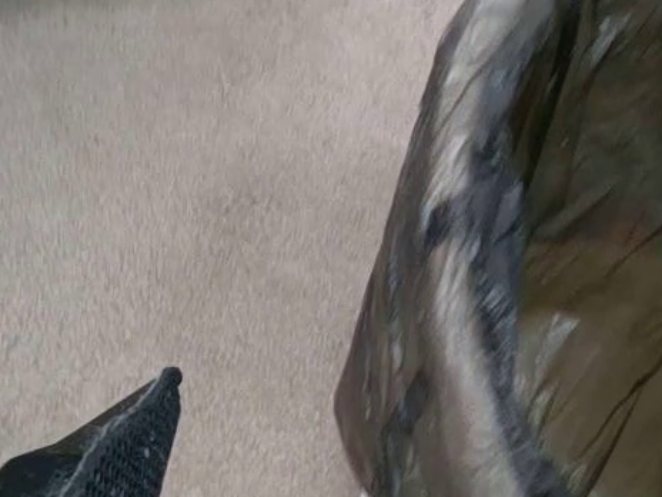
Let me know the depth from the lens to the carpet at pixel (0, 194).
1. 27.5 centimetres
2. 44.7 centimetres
2
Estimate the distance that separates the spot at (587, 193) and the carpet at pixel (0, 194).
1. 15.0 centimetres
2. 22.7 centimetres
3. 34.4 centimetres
3
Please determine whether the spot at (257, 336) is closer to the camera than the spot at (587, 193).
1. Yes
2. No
2
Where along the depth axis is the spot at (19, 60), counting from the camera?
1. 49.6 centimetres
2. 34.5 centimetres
1
